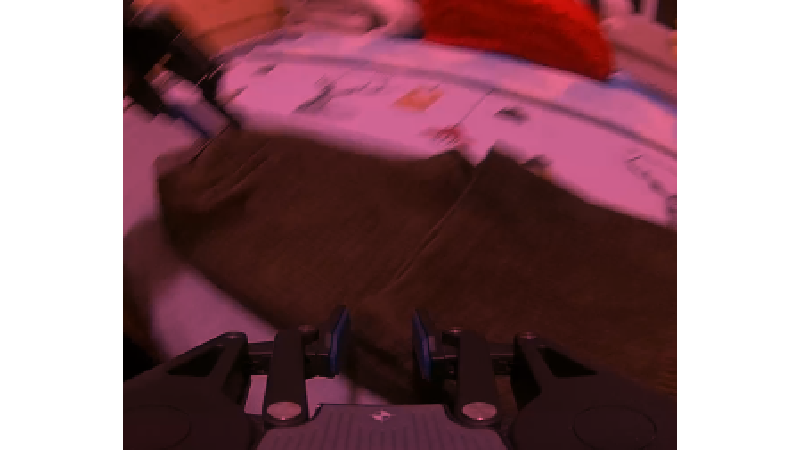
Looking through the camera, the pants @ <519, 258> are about 10.5 inches away.
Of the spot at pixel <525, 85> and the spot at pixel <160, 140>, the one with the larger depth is the spot at pixel <525, 85>.
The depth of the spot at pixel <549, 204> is 11.6 inches.
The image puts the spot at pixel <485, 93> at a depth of 25.8 inches.
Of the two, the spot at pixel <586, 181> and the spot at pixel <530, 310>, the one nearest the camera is the spot at pixel <530, 310>.
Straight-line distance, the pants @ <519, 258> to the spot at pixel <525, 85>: 24.0 inches.
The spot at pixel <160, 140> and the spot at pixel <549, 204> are 27.3 inches apart.
